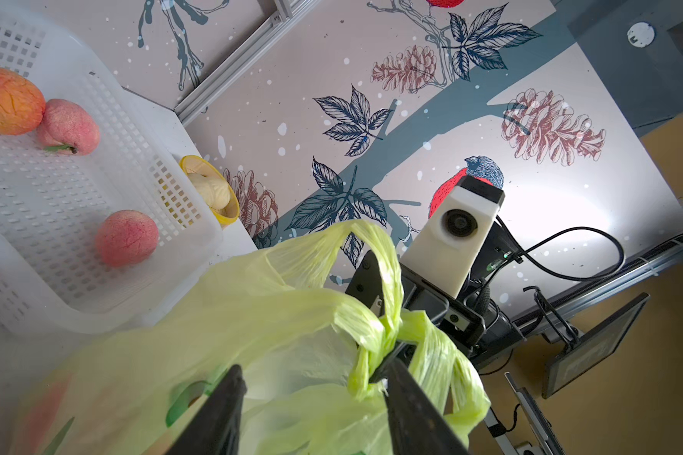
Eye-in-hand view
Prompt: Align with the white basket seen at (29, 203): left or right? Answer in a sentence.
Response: In this image, the white basket sits on the gripper's left.

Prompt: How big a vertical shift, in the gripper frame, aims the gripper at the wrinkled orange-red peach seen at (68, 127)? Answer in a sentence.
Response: In the gripper frame, the vertical correction needed to align with the wrinkled orange-red peach seen at (68, 127) is 44 mm up.

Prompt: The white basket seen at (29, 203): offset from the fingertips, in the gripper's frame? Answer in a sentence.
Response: Measured from the fingertips in the tool frame, the white basket seen at (29, 203) lies 320 mm left, 23 mm down and 211 mm forward.

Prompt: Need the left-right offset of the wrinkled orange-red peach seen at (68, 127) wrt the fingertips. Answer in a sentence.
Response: The left-right offset of the wrinkled orange-red peach seen at (68, 127) with respect to the end effector is 308 mm left.

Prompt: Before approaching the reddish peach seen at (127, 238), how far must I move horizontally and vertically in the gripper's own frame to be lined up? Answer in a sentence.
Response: To center the reddish peach seen at (127, 238) on the tool axis, the gripper moves 226 mm left and 68 mm down.

